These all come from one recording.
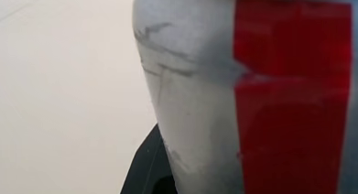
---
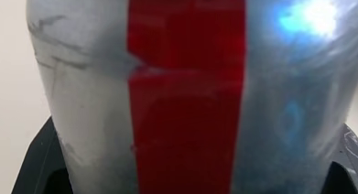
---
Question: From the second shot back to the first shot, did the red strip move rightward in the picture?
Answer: Yes.

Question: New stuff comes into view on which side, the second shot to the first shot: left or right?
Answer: Left.

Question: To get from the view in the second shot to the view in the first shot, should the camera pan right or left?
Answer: Left.

